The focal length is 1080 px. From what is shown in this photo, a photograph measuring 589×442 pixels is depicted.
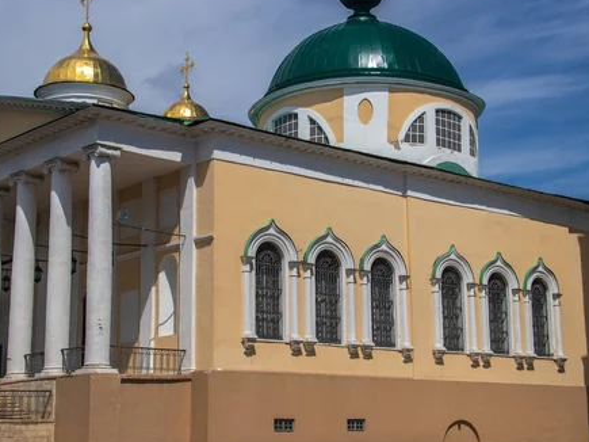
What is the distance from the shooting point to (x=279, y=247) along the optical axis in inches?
909

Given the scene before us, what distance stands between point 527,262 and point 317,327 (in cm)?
781

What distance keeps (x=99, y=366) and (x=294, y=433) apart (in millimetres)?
4407

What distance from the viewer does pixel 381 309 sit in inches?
993

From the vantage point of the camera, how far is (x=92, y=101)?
2642cm

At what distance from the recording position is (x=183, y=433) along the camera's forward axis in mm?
21245

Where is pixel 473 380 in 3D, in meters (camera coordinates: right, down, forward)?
(4.38, 3.90, 26.45)

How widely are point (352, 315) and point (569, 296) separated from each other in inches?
333

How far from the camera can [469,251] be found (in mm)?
27303

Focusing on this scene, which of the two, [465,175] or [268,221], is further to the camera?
[465,175]

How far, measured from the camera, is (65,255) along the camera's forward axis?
72.5 feet

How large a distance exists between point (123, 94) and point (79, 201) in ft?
9.81

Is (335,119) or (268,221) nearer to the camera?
(268,221)

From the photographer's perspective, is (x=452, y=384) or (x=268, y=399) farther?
(x=452, y=384)

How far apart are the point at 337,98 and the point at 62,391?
12.2 metres

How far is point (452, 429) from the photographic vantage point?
25789 mm

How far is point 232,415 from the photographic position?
21278mm

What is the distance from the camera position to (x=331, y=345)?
23650 mm

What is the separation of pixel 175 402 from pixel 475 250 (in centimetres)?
977

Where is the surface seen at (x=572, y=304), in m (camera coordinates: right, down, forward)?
(7.67, 2.30, 29.81)

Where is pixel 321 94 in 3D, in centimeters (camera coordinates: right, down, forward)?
(74, -347, 2948)
